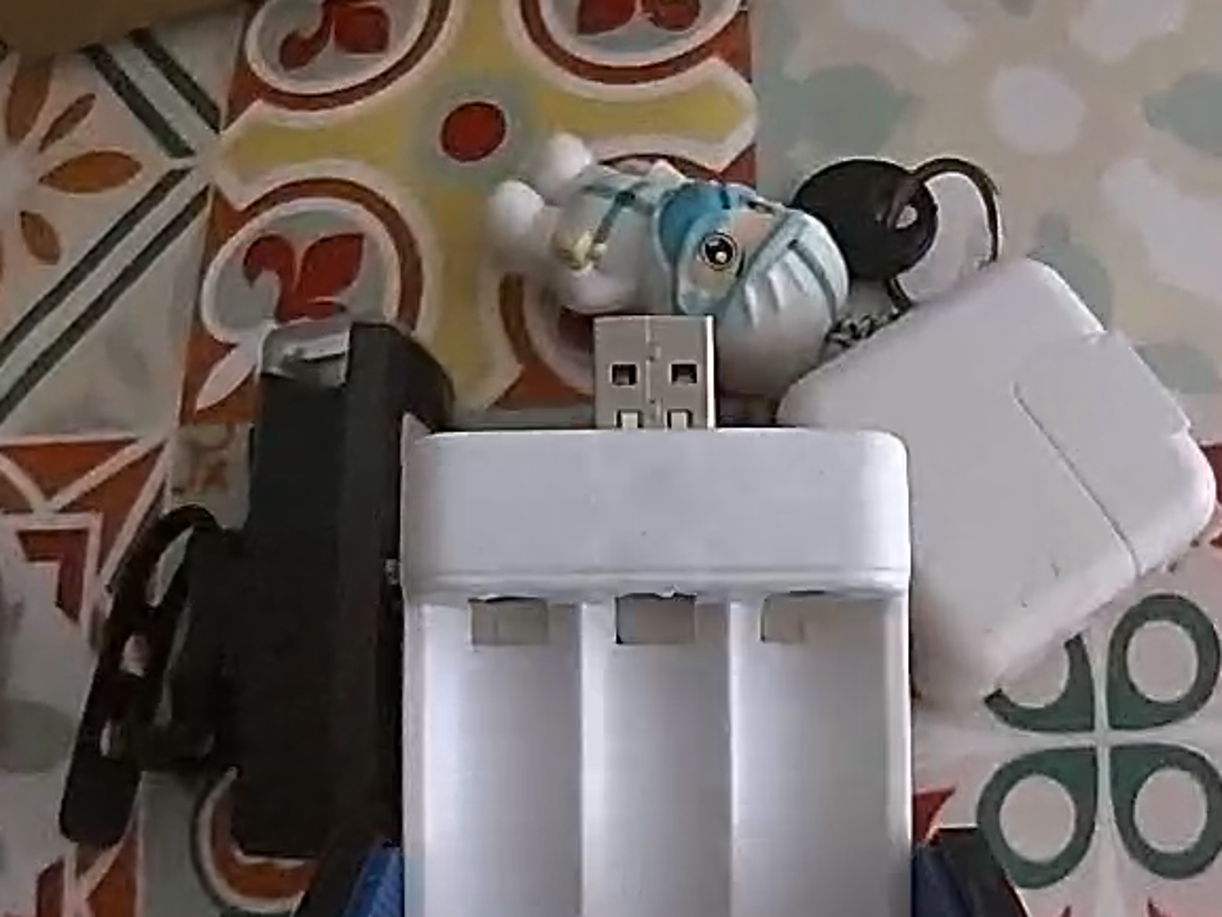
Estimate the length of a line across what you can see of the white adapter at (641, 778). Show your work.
Actual size ≈ 4.7 cm
Edge pixels: (406, 779), (910, 777)
Size in pixels = √((910 − 406)² + (779 − 777)²) = 504 px
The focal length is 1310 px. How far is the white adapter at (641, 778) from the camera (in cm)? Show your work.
Depth = focal length × actual size ÷ size in pixels = 1310 × 4.7 ÷ 504 = 12.2 cm
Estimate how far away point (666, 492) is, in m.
0.115
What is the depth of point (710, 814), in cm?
11.8
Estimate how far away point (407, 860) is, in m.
0.116
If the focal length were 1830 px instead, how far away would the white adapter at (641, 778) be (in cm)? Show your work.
Depth = focal length × actual size ÷ size in pixels = 1830 × 4.7 ÷ 504 = 17.1 cm
